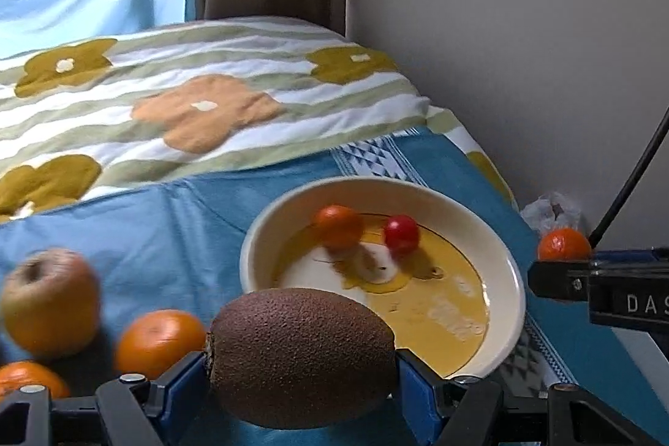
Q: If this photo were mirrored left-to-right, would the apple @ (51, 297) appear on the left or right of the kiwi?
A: right
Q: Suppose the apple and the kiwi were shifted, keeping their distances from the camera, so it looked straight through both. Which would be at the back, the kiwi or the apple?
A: the apple
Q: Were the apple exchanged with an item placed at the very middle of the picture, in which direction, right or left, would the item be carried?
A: left
